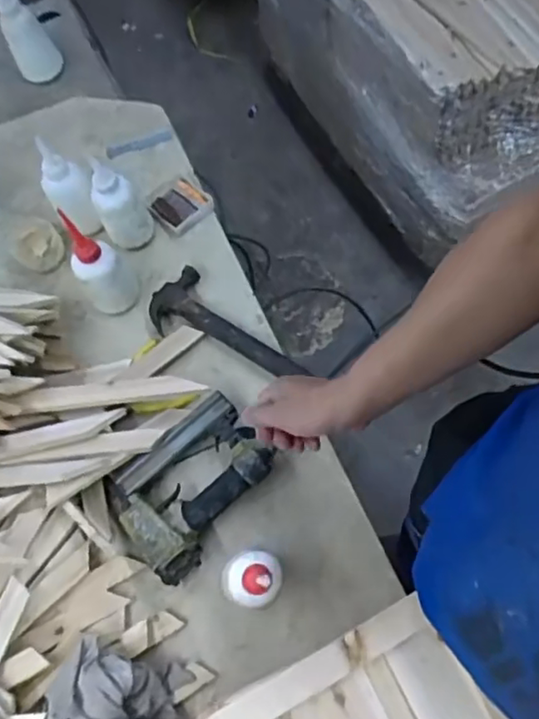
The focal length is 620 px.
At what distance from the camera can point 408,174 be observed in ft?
4.348

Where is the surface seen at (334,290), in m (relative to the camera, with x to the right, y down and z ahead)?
(0.172, -0.170, 1.570)

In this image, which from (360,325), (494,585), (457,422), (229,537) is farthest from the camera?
(360,325)

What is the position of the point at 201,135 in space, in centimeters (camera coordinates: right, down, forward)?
(-17.2, -59.8, 174.9)

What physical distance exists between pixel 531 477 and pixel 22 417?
56.9cm

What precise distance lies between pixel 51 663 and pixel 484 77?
1.144 m

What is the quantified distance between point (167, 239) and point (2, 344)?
0.848 feet

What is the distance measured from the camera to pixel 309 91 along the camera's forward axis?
157.9cm

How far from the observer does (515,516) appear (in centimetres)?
38.3

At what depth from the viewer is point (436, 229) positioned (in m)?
1.316

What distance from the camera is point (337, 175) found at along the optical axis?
1.707m

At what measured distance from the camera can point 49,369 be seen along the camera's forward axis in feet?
2.692

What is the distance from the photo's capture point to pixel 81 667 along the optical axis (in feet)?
2.042

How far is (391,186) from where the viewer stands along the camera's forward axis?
1.437 meters

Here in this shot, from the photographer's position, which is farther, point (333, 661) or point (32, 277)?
point (32, 277)

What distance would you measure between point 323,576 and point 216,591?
12.3cm

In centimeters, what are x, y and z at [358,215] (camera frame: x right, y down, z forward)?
(24.8, -38.2, 169.5)

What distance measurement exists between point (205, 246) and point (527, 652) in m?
0.671

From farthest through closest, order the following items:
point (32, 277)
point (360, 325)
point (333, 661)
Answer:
1. point (360, 325)
2. point (32, 277)
3. point (333, 661)

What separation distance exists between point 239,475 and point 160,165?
48.3 centimetres

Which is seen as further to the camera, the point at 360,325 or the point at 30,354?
the point at 360,325

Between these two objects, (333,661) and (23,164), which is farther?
(23,164)

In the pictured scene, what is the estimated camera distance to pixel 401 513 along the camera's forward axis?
1.365 m
